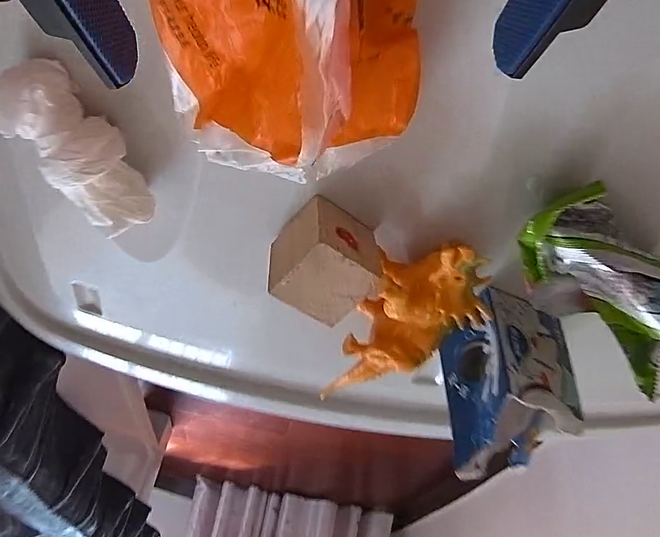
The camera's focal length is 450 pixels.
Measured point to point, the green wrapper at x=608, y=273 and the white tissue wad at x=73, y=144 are 215 millimetres apart.
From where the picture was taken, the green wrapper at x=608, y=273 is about 149 millimetres away.
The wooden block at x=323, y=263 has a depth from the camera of 172 millimetres.
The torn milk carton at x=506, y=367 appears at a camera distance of 174 millimetres.
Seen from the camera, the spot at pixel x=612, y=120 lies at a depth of 146 millimetres.
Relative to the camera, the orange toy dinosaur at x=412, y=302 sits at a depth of 184 millimetres.
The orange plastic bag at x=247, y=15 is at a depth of 102 millimetres.
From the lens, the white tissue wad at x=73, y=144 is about 149 millimetres away.
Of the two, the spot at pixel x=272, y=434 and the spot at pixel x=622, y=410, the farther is the spot at pixel x=272, y=434.
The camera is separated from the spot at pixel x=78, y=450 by 503 millimetres.
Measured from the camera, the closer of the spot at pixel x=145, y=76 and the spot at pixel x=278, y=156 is the spot at pixel x=278, y=156.
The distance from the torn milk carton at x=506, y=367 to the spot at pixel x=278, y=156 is 126 millimetres.
